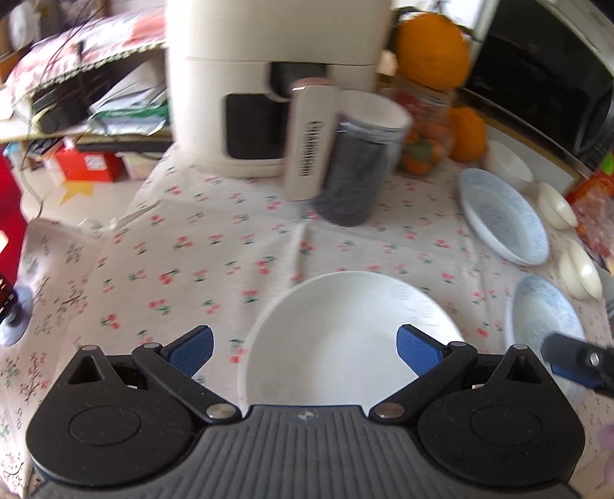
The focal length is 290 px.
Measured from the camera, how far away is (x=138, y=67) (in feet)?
1.53

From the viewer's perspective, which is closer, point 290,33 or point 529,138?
point 290,33

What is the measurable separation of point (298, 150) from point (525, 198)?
47.4cm

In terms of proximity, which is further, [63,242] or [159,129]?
[159,129]

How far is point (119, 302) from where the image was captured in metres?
0.20

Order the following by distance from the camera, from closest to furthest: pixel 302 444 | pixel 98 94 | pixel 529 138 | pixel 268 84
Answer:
1. pixel 302 444
2. pixel 268 84
3. pixel 529 138
4. pixel 98 94

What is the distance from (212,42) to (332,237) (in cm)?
20.8

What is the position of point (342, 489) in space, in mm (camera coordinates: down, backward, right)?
(39, -37, 7)

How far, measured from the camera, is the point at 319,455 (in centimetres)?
4.6

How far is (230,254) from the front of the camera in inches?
9.57

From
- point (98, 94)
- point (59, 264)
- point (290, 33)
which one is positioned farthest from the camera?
point (98, 94)

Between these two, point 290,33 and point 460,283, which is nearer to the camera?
point 290,33

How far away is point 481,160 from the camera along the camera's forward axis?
0.42 meters

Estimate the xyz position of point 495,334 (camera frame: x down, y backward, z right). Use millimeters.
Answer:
(74, -235, 193)

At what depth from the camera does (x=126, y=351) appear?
179mm

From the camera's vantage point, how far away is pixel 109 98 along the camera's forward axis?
1.554 feet

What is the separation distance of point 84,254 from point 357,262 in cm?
29.3

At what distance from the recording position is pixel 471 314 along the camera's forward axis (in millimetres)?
245

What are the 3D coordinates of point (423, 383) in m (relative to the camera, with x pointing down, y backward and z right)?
(0.034, -0.070, 0.033)

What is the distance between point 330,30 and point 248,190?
0.18 meters

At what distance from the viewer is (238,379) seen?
0.533 feet

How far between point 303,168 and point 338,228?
7.8cm

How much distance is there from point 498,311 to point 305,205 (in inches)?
9.46
